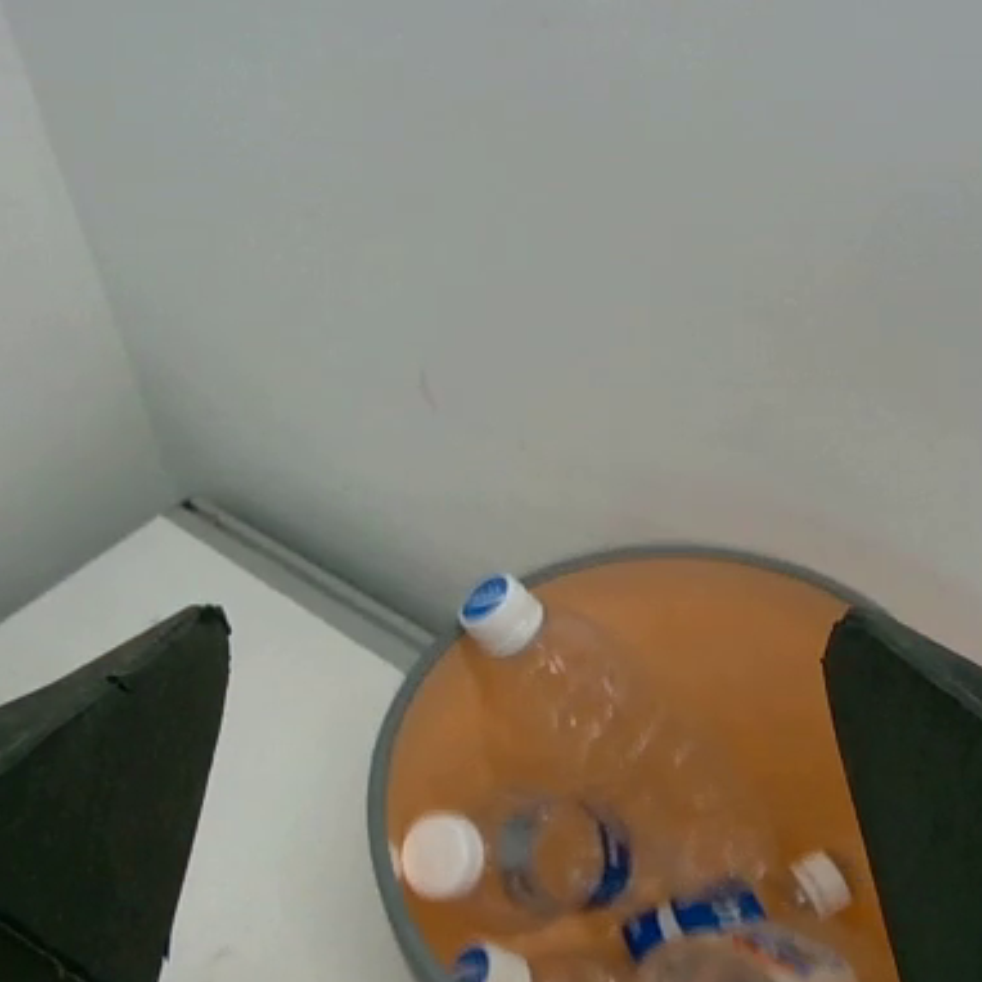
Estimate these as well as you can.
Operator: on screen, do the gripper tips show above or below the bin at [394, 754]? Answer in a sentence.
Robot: In the shot, the gripper tips are above the bin at [394, 754].
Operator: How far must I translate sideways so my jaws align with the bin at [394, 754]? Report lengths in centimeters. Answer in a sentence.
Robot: In the left-right direction, the bin at [394, 754] is displaced from the claw by 5.6 cm left.
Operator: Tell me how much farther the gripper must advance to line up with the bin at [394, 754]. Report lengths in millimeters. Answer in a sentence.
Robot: The forward distance from the fingertips along the gripper's axis to the bin at [394, 754] is 99 mm.
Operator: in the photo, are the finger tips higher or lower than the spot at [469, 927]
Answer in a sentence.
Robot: The finger tips are higher in the photo.
